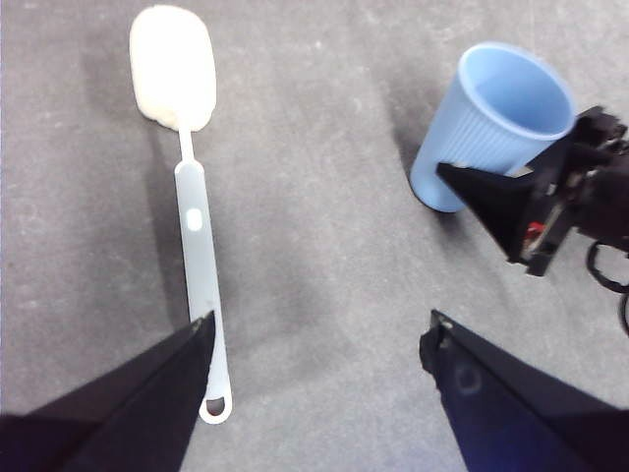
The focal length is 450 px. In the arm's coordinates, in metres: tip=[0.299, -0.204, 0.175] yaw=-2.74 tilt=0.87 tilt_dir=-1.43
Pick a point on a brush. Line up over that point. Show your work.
Brush: at (196, 247)
Spot straight below the gripper: (243, 398)
Error right in the picture ≈ -0.040 m
Error up in the picture ≈ 0.087 m
Picture right, in the arm's axes = (cos(yaw), sin(yaw)) = (cos(-2.74), sin(-2.74)) = (-0.920, -0.391)
Picture up, in the arm's axes = (-sin(yaw), cos(yaw)) = (0.391, -0.920)
Move = error right × picture right + error up × picture up = -0.040 × (-0.920, -0.391) + 0.087 × (0.391, -0.920) = (0.071, -0.064) m
New position = tip + move = (0.299, -0.204) + (0.071, -0.064) = (0.370, -0.268) m
Length of the move = √(0.071² + (-0.064)²) = 0.096 m
Lined up to begin with (within 0.02 m)? 0.096 ≥ 0.02, so no
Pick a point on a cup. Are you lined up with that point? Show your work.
Cup: at (492, 118)
Spot straight below the gripper: (243, 398)
Error right in the picture ≈ 0.124 m
Error up in the picture ≈ 0.154 m
Picture right, in the arm's axes = (cos(yaw), sin(yaw)) = (cos(-2.74), sin(-2.74)) = (-0.920, -0.391)
Picture up, in the arm's axes = (-sin(yaw), cos(yaw)) = (0.391, -0.920)
Move = error right × picture right + error up × picture up = 0.124 × (-0.920, -0.391) + 0.154 × (0.391, -0.920) = (-0.054, -0.190) m
New position = tip + move = (0.299, -0.204) + (-0.054, -0.190) = (0.245, -0.394) m
Length of the move = √((-0.054)² + (-0.190)²) = 0.198 m
Lined up (within 0.02 m)? 0.198 ≥ 0.02, so no
